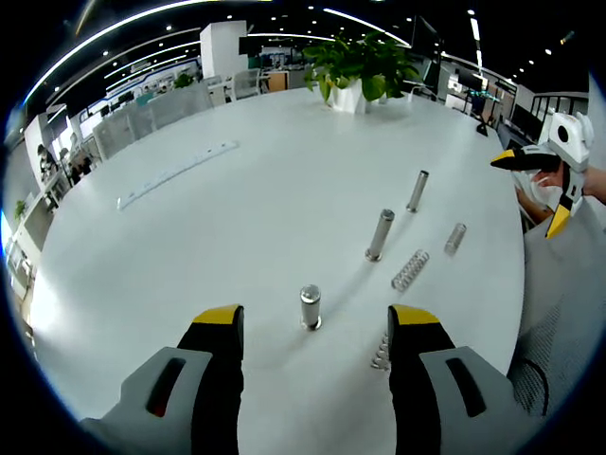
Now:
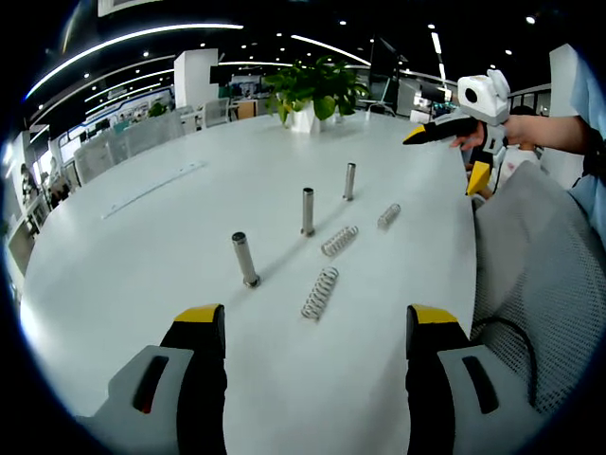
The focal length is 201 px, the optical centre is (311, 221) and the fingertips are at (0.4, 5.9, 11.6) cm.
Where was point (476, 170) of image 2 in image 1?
[558, 214]
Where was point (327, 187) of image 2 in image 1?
[380, 185]
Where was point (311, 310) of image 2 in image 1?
[380, 359]
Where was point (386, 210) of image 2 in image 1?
[453, 232]
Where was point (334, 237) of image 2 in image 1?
[405, 269]
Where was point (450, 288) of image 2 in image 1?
[502, 329]
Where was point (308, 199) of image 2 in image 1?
[385, 225]
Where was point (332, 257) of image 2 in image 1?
[403, 291]
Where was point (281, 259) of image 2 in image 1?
[343, 290]
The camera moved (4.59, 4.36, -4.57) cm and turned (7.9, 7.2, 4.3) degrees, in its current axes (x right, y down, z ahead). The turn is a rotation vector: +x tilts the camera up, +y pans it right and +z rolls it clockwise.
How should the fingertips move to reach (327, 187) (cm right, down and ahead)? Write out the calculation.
In image 1: (380, 185)
Lens distortion: too large to triangulate
Depth by eye ≈ 33.9 cm
Right of the camera = (x − centre x) × depth / focal length = (327 − 311) × 33.9 / 201 = 2.7 cm
Down from the camera = (y − centre y) × depth / focal length = (187 − 221) × 33.9 / 201 = -5.7 cm
Offset = (right, down, depth) − fingertips = (2.7, -5.7, 33.9) − (0.4, 5.9, 11.6) = (2.3, -11.6, 22.3) cm
Between the fingers? no
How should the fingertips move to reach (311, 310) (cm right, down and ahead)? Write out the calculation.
In image 1: (380, 359)
Lens distortion: too large to triangulate
Depth by eye ≈ 16.0 cm
Right of the camera ≈ 0.0 cm
Down from the camera ≈ 7.6 cm
Offset = (right, down, depth) − fingertips = (0.0, 7.6, 16.0) − (0.4, 5.9, 11.6) = (-0.4, 1.7, 4.4) cm
Between the fingers? no
